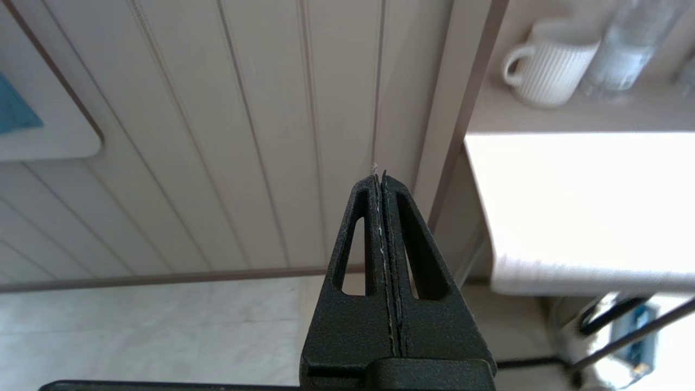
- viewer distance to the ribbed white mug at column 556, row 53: 48.9 cm
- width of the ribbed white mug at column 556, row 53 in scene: 10.3 cm
